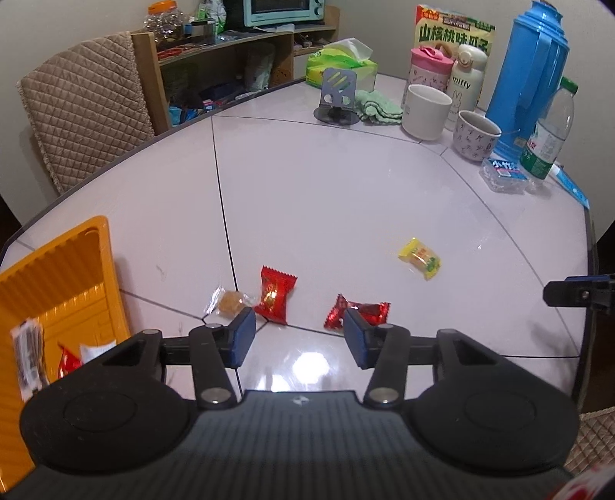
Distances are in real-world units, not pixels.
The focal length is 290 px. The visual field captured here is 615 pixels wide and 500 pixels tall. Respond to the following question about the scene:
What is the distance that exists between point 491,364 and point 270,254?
0.256 metres

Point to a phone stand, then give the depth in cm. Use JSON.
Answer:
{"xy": [336, 96], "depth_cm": 45.5}

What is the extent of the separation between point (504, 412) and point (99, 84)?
3.686 ft

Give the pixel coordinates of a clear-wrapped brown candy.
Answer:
(231, 302)

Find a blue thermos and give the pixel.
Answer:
(532,73)

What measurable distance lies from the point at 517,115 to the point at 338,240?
1.489 ft

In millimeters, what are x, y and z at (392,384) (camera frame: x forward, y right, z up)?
(64, 24, -36)

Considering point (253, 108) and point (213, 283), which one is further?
point (253, 108)

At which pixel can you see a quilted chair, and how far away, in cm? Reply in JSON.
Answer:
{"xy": [85, 104], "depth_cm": 67.9}

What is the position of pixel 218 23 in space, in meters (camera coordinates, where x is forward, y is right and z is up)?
(0.902, -0.339, 0.920)

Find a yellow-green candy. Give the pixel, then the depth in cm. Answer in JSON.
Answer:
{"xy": [420, 264], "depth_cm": 29.1}

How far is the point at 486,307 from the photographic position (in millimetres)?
264

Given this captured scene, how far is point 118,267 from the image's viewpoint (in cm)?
28.4

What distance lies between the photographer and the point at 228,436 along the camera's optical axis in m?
0.047

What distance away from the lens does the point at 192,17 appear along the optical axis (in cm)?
89.2

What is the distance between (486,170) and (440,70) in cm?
22.6

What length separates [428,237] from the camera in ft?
1.064

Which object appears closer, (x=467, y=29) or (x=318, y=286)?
(x=318, y=286)

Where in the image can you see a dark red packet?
(359, 314)

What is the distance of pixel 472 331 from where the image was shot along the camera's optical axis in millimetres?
248

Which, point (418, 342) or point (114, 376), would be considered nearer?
point (114, 376)

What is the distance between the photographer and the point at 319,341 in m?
0.244

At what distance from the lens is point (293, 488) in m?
0.035
